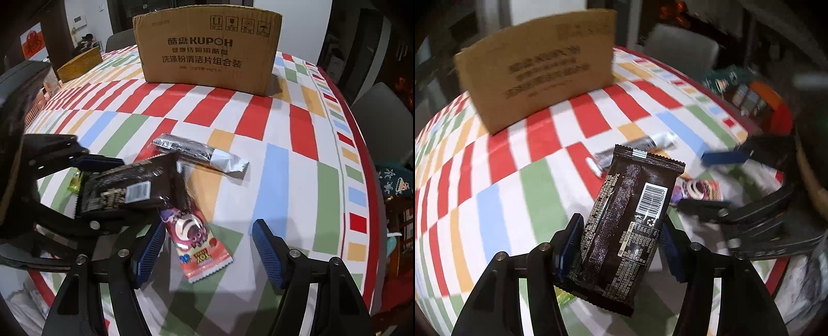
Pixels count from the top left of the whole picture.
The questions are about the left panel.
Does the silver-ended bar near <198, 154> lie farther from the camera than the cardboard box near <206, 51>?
nope
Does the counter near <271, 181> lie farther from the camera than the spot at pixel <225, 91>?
nope
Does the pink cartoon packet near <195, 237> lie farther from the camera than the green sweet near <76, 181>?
nope
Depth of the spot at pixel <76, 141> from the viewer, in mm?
124 millimeters
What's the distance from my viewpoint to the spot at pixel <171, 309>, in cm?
10 centimeters
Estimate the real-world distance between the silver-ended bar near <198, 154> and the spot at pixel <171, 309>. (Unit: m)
0.14 meters
